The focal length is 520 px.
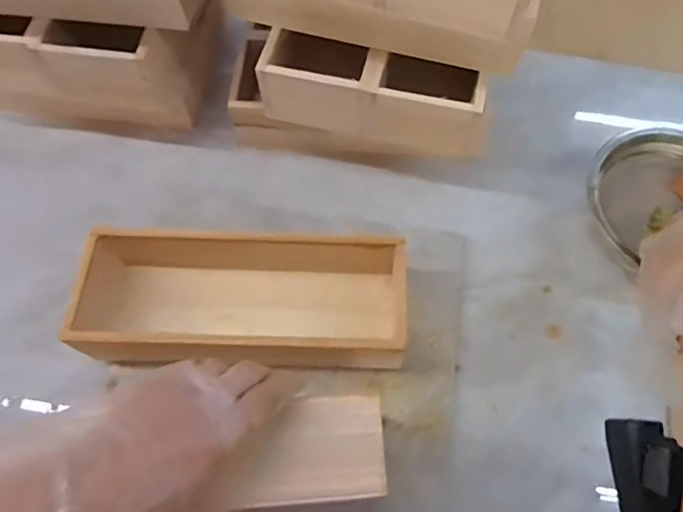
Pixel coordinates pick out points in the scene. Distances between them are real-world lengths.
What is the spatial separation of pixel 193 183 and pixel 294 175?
104 millimetres

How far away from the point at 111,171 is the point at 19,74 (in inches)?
4.53

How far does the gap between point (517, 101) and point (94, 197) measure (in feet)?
1.540

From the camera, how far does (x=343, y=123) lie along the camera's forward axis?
0.487 m

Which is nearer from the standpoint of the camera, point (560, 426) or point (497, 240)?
point (560, 426)

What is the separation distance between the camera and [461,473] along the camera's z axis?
0.429 metres

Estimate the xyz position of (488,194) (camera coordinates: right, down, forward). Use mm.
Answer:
(156, -65, 534)

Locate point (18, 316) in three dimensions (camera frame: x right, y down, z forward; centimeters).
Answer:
(-29.5, 5.6, 49.4)

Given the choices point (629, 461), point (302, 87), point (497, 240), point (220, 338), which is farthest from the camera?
point (497, 240)

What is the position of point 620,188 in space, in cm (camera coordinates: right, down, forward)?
(27.8, -6.7, 49.6)

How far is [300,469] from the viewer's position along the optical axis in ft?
1.073

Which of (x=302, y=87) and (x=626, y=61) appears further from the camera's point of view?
(x=626, y=61)

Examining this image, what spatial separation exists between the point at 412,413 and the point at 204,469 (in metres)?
0.208

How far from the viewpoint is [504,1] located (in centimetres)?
34.9

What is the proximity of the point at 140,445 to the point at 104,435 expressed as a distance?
20mm

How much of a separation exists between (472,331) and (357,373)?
4.61 inches

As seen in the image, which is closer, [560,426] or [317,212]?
[560,426]

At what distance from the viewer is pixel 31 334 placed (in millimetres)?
490

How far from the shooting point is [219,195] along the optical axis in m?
0.542

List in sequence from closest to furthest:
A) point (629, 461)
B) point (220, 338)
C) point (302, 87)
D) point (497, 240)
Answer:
point (629, 461) → point (220, 338) → point (302, 87) → point (497, 240)

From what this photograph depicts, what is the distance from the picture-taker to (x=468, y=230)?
1.718ft

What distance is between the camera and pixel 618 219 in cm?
48.6

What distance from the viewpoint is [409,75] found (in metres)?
0.476
